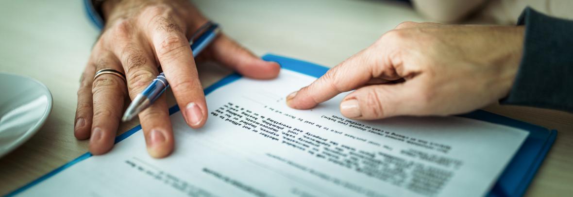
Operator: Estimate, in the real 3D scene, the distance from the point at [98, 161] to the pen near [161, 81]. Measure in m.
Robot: 0.077
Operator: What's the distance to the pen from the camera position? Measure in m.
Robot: 0.347
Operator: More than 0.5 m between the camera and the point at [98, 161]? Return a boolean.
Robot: False
